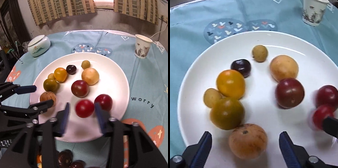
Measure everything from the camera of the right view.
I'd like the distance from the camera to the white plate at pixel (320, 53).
~19.7 centimeters
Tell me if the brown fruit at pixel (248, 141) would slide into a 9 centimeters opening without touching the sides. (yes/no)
yes
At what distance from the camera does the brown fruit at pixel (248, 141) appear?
~12.5 centimeters
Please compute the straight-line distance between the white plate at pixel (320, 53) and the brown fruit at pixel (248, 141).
~19.4 centimeters
